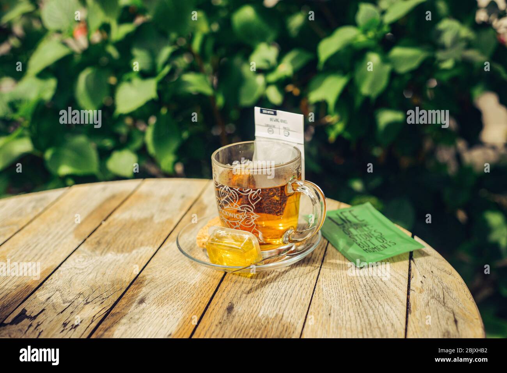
- distance the glass mug of tea at (265, 192) to the glass saucer at (272, 264): 6.6 cm.
- true width of the glass mug of tea: 9.5 cm.
- camera-to-glass mug of tea distance: 63.4 cm.
- the glass saucer end-to-end length: 12.6 cm.
